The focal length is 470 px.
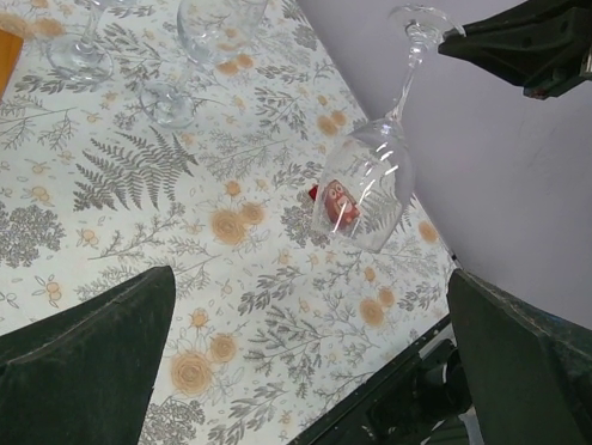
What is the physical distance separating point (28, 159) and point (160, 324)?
0.393m

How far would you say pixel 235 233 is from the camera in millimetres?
551

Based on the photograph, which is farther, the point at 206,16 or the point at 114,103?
the point at 114,103

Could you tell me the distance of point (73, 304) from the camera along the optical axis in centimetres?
41.9

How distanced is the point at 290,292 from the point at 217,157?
19.0cm

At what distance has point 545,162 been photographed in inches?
26.49

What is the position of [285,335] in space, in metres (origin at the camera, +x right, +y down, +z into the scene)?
(-0.012, 0.126, 0.525)

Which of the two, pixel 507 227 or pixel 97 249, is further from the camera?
pixel 507 227

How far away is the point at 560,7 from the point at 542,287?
0.541 metres

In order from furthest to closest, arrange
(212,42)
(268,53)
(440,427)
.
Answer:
(268,53) > (440,427) > (212,42)

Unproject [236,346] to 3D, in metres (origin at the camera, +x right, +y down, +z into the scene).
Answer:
(-0.061, 0.127, 0.486)

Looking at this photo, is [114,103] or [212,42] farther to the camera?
[114,103]

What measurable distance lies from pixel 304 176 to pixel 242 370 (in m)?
0.289

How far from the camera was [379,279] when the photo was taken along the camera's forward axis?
0.650 m

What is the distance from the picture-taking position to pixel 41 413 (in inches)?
3.14

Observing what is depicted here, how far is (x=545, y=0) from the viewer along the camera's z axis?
327 mm

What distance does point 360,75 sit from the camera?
2.800ft

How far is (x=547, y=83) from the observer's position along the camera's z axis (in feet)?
1.183

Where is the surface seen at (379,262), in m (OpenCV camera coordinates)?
(0.120, 0.057, 0.666)

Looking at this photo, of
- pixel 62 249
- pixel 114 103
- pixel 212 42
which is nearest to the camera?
pixel 62 249

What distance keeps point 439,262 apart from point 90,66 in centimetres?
56.4

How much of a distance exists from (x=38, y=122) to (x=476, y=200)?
0.632 m

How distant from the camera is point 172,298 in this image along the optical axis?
0.152 metres
